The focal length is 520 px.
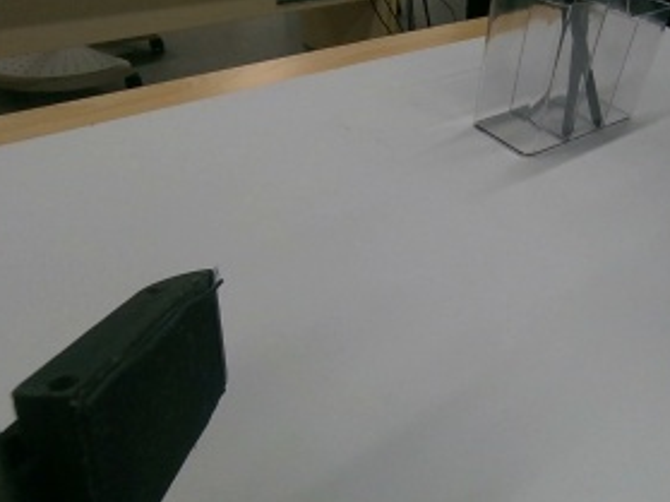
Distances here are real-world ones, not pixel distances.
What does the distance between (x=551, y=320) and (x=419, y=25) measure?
1819 mm

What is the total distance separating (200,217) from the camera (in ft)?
1.017

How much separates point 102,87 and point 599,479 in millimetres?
1917

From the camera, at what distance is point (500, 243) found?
0.282 meters

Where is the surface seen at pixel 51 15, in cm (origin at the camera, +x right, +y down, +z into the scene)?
(-63.4, -53.3, 127.6)

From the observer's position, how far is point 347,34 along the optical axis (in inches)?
73.30

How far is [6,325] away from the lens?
0.252 metres

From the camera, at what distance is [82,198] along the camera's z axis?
0.326 meters

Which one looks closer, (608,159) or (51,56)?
(608,159)

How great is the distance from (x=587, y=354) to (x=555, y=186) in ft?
0.456

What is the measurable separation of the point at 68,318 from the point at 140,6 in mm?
1313

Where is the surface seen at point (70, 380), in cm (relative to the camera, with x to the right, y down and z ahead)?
(-3.0, 1.5, 6.4)

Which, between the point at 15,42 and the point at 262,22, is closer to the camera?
the point at 15,42

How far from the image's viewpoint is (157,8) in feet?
4.506

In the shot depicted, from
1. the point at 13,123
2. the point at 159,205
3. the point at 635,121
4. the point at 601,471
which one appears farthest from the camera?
the point at 13,123

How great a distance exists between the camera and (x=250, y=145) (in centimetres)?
37.0

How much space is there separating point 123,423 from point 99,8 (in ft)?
4.843

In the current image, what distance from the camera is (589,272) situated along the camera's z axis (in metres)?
0.261

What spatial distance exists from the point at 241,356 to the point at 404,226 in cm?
11.9

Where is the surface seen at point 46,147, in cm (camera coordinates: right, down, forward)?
(-18.8, -6.8, 37.0)

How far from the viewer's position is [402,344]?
0.232m

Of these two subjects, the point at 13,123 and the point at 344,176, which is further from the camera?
the point at 13,123

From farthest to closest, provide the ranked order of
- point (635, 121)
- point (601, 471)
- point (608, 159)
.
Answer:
point (635, 121) → point (608, 159) → point (601, 471)
